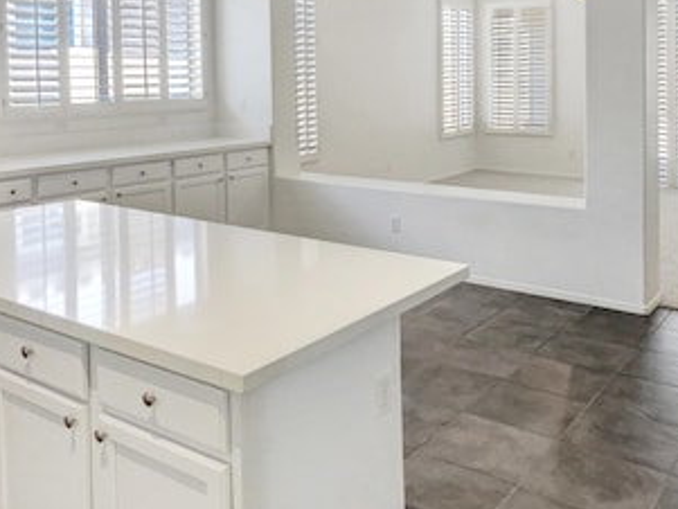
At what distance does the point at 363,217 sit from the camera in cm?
639

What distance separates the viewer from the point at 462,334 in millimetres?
4714

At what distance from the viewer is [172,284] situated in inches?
85.1

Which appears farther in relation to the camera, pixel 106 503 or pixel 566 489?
pixel 566 489

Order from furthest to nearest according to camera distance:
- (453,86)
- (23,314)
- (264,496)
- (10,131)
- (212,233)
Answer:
(453,86) > (10,131) > (212,233) > (23,314) > (264,496)

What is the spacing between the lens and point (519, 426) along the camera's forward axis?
3.45 meters

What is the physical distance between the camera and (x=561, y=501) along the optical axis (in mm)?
2825

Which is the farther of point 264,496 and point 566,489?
point 566,489

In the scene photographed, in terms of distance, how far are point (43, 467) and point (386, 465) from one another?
0.87 metres

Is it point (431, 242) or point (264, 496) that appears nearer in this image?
point (264, 496)

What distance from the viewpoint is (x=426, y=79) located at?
10134 millimetres

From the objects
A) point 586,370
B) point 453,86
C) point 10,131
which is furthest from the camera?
point 453,86

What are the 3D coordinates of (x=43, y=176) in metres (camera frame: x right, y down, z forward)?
(-1.77, -0.46, 5.01)

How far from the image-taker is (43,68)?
568cm

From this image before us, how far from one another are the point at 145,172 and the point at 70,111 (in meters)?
0.76

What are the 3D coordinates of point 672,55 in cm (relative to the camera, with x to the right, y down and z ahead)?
(401, -238, 999)

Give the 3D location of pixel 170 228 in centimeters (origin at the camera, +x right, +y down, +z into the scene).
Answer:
(-59, -9, 291)

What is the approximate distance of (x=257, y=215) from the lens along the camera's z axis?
6724 mm

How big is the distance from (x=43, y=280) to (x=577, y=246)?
12.5 ft

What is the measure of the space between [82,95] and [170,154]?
30.5 inches

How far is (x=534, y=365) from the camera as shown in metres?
4.18

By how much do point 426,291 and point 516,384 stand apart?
204 centimetres

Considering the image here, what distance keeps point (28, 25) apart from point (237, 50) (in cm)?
179
